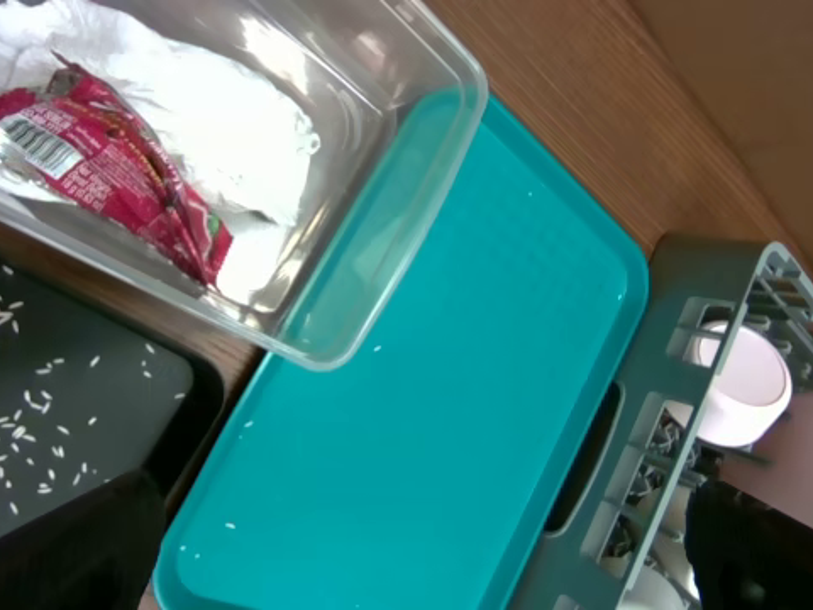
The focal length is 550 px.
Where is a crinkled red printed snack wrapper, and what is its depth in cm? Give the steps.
Location: (92, 151)
Opposite edges: (87, 209), (141, 119)
Size in pixels = √((141 - 87)² + (209 - 119)²) = 105 px
True size ≈ 5.1 cm
Distance from the camera = focal length · true size / size in pixels = 550 · 5.1 / 105 = 26.7 cm
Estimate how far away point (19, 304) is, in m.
0.283
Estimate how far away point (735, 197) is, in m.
0.619
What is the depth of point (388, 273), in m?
0.281
